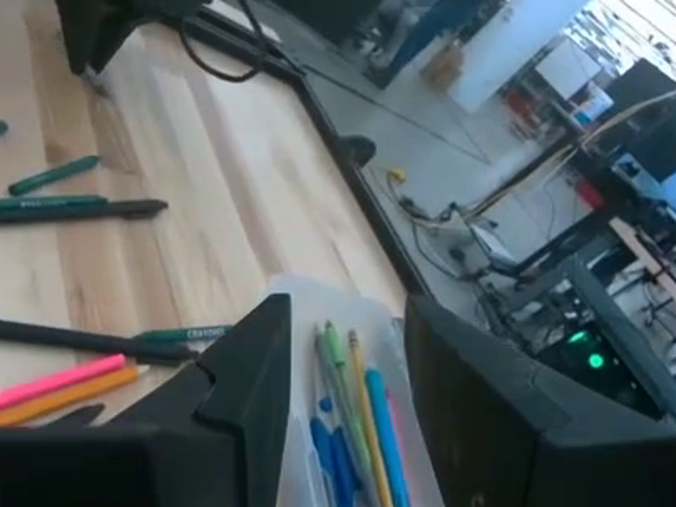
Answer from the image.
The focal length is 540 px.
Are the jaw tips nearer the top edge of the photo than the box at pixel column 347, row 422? yes
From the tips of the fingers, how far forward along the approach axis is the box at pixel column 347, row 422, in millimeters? 221
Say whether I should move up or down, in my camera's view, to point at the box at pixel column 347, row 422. down
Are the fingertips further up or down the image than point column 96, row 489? up
